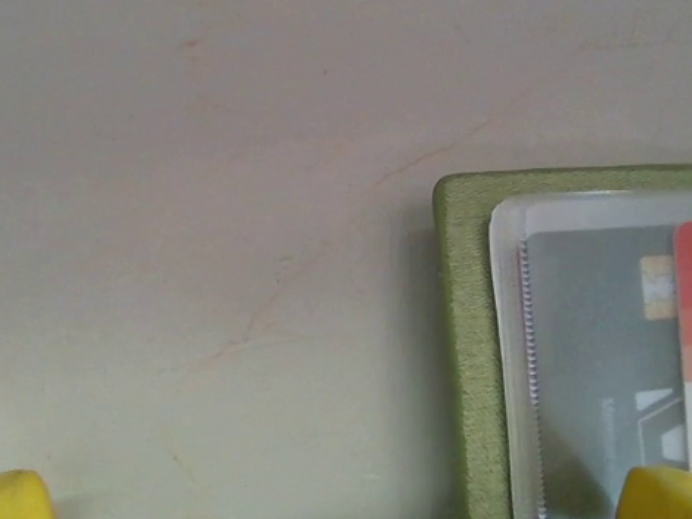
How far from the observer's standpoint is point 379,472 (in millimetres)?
111

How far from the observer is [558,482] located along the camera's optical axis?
0.10 metres

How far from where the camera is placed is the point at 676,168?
0.12m

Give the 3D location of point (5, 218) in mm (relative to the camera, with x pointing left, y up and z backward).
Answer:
(64, 8, -106)

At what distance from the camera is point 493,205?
107 mm

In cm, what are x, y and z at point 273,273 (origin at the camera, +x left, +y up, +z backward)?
(1.4, -0.3, -11.1)

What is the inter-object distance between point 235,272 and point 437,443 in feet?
0.17

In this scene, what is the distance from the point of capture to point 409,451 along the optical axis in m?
0.11

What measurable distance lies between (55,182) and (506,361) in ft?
0.29

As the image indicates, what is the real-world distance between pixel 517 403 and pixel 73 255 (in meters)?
0.09

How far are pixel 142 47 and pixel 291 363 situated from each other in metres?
0.07

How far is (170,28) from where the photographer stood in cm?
11.3

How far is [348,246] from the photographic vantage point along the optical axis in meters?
0.11

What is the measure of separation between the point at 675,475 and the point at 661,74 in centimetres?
8.2

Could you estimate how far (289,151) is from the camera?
0.11 meters

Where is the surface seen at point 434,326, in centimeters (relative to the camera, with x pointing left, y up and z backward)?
(-1.7, -1.3, -11.4)

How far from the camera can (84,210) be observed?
0.11m

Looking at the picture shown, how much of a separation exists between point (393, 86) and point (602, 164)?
4.6 centimetres
